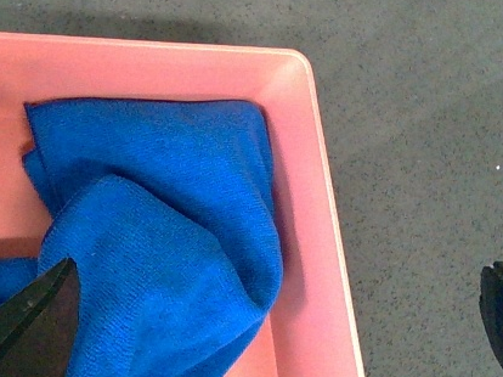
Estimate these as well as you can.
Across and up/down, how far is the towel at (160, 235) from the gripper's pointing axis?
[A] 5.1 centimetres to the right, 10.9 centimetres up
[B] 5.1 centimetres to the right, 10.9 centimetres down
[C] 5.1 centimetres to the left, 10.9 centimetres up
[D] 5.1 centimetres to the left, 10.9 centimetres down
[D]
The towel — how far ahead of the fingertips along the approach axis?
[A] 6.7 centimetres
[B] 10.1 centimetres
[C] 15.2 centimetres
[C]
